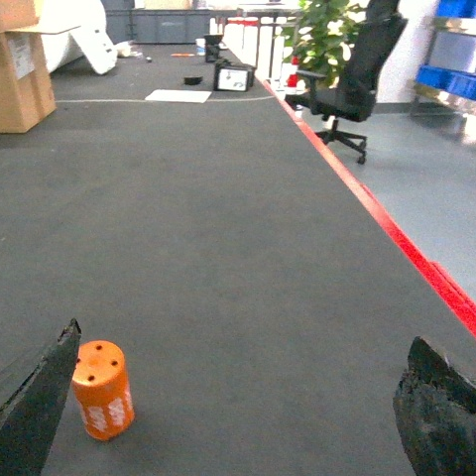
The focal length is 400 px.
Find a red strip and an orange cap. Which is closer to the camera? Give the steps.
Red strip: at (472, 316), depth ≈ 48.6 cm
Orange cap: at (99, 379), depth ≈ 30.8 cm
Compare the depths: 30.8 < 48.6
Closer: orange cap
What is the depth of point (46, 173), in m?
0.864
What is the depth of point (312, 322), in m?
0.477
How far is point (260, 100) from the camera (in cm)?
137.6
